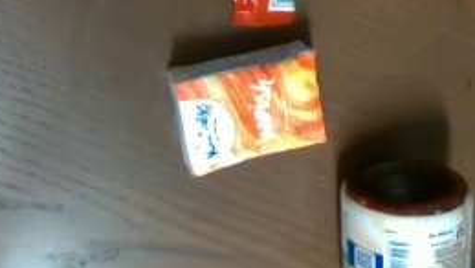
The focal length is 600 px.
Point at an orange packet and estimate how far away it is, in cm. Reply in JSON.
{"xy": [246, 98], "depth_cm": 29.3}
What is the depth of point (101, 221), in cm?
33.3
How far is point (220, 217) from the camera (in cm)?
34.5
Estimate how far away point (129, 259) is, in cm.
34.3
